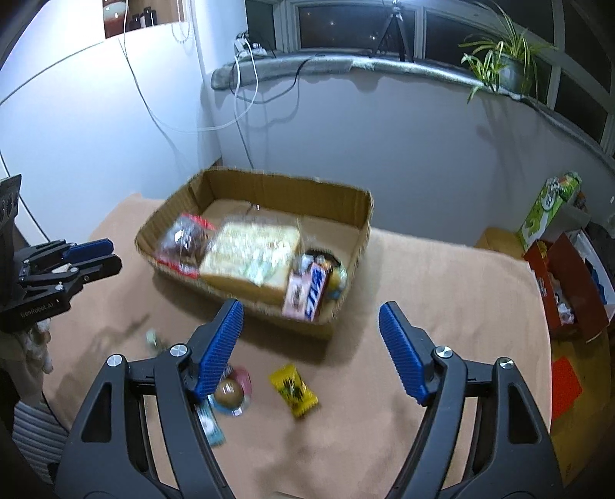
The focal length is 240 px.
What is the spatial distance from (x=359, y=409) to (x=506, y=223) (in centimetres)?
79.0

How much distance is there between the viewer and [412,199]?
67.5cm

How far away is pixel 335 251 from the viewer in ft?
0.927

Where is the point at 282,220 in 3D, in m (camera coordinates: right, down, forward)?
(-0.036, -0.030, 0.325)

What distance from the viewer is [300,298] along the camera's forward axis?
20.9 cm

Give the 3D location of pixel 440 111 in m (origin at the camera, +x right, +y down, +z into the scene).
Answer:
(0.332, -0.329, 0.463)

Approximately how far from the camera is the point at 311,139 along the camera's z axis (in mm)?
645

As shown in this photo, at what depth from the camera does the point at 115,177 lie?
1.303 ft

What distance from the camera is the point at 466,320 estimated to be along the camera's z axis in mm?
210

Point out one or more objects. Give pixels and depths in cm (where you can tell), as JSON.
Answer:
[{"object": "cardboard box", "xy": [357, 227]}, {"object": "round jelly cup", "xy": [231, 391], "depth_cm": 17.1}, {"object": "candy bar", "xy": [311, 291], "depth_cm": 21.1}, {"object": "yellow candy packet", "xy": [294, 390], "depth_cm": 17.5}, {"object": "tan cloth", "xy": [441, 291], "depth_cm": 23.9}, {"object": "big clear-wrapped cracker block", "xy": [249, 253]}]

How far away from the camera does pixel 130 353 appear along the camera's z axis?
0.645ft

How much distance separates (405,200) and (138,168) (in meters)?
0.762

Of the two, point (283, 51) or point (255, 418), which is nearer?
point (255, 418)

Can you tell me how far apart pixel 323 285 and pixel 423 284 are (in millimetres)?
124

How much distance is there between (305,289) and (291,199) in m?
0.145

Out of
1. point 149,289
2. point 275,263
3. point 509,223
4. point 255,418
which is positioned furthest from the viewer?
point 509,223

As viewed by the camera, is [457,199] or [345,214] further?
[457,199]

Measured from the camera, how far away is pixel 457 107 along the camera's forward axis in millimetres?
435
